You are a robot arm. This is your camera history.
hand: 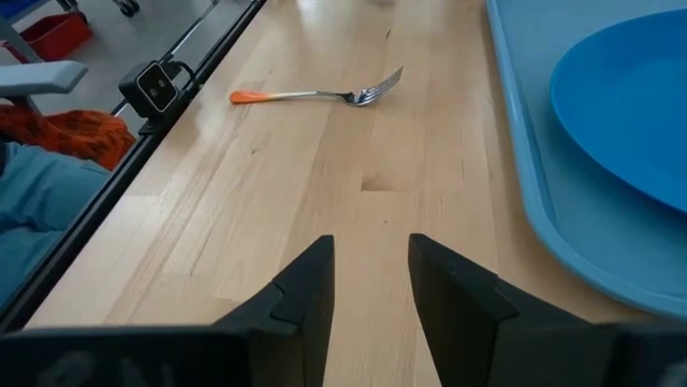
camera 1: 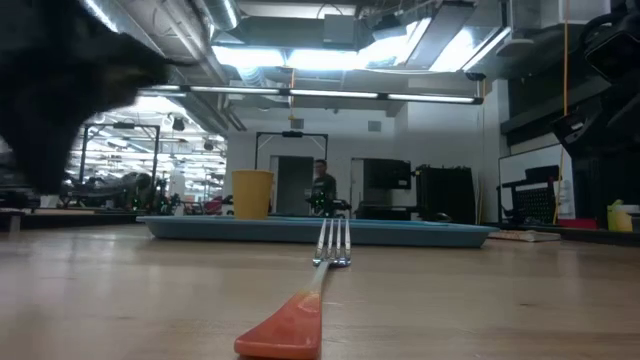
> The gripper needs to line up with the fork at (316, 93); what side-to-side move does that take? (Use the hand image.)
left 0.038 meters
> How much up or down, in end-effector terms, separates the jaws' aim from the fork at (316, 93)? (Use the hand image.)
up 0.025 meters
